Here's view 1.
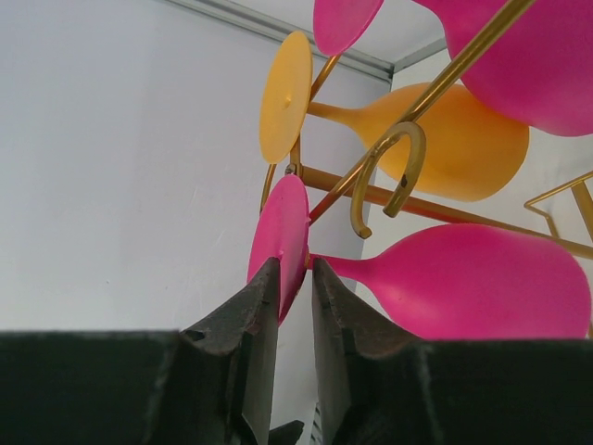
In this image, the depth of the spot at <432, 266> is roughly 6.9 in.
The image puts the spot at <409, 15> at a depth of 22.4 in.
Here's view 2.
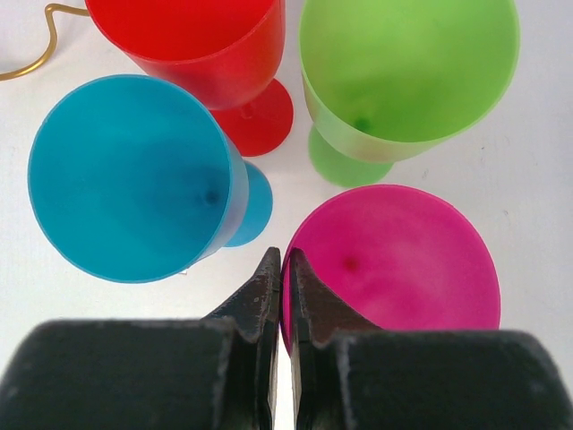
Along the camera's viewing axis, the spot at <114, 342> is 1.3 in out.
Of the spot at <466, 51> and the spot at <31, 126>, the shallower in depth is the spot at <466, 51>.
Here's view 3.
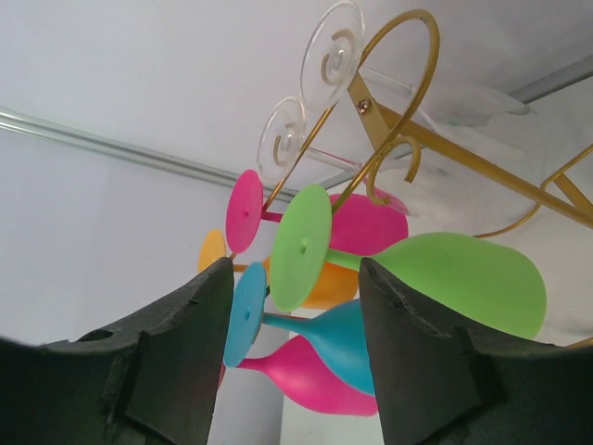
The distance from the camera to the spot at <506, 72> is 18.5 in.
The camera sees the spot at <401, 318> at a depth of 3.5 in.
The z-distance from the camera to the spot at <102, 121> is 26.8 in.
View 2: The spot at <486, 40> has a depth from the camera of 5.6 in.
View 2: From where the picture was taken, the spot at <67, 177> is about 6.1 in away.
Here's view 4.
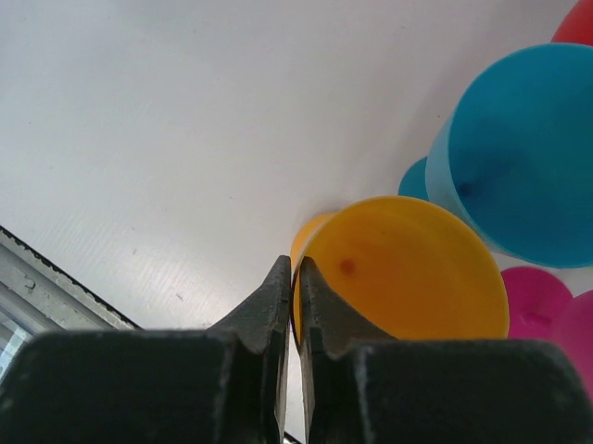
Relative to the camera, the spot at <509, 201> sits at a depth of 8.6 in.
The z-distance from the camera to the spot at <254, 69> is 12.6 in.
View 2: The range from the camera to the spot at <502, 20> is 5.2 in.
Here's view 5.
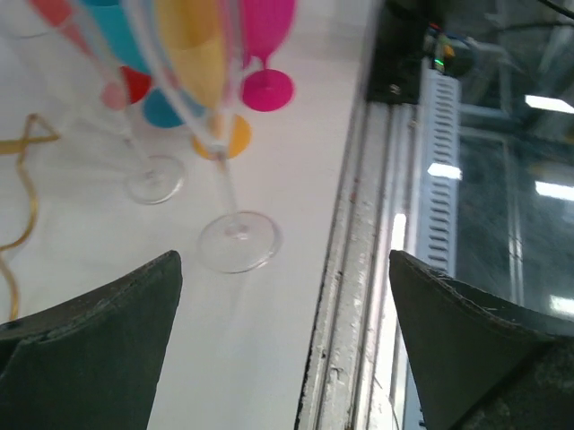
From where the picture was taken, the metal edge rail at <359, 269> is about 14.2 in away.
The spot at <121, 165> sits 16.5 in from the camera.
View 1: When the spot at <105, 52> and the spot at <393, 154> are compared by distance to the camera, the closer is the spot at <393, 154>.
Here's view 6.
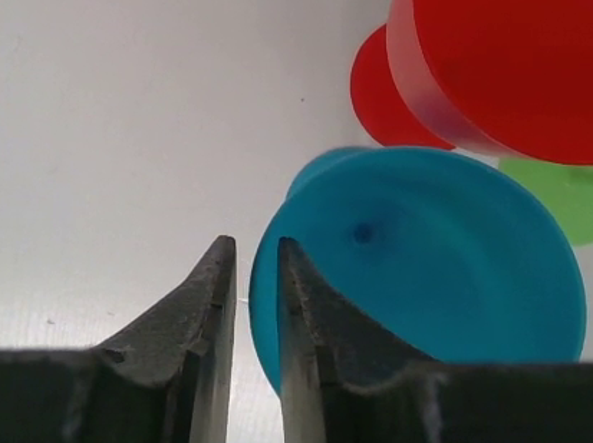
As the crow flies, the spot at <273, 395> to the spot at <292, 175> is 4.9 in.
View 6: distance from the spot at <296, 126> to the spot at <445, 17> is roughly 6.6 in
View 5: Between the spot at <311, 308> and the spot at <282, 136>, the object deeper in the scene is the spot at <282, 136>.
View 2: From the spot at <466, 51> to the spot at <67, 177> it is 7.3 in.
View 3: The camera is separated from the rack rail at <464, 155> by 9.4 in.
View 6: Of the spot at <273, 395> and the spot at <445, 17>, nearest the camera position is the spot at <445, 17>.
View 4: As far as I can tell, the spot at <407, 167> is 11.9 in from the camera.
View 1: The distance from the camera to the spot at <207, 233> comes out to 26.2 in.
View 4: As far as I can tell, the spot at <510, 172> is 8.5 in from the camera.
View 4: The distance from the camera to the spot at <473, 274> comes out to 5.7 in.
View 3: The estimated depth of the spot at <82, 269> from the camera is 27.9 in.
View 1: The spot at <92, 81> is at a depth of 22.8 in.
